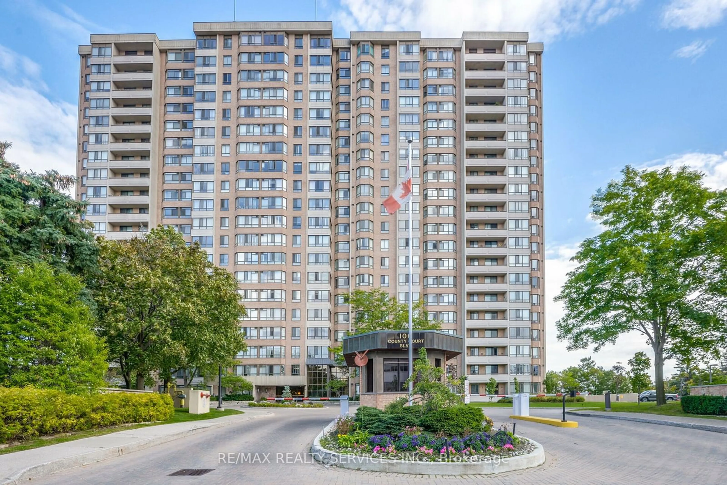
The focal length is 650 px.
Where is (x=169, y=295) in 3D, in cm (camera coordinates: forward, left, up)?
(3678, 1106, -303)

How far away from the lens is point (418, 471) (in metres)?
14.0

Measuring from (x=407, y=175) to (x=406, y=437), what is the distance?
1318 cm

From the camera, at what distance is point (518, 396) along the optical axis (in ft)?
110

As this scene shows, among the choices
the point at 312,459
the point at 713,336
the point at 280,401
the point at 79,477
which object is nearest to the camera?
the point at 79,477

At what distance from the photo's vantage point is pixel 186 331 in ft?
124

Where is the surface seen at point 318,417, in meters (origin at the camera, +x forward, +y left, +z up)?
(38.94, 2.70, -10.54)

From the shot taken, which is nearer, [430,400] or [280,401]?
[430,400]

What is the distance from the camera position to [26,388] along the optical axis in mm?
19781

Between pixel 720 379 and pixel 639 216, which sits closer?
pixel 639 216

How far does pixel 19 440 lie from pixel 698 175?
37.1m

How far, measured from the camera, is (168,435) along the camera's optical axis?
22672mm

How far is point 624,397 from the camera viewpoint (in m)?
61.3

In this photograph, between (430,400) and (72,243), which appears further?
(72,243)

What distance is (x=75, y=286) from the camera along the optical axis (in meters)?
26.1

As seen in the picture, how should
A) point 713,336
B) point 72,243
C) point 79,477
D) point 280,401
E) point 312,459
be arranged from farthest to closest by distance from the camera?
point 280,401
point 713,336
point 72,243
point 312,459
point 79,477

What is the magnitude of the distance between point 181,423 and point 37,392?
34.1ft

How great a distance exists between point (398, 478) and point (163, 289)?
85.9ft

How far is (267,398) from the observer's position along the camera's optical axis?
73062mm

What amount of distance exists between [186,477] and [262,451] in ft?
16.9

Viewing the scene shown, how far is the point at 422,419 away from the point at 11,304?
1613 cm

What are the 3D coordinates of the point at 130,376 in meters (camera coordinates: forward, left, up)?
(45.81, 16.53, -9.50)

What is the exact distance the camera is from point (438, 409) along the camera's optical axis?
57.3 ft
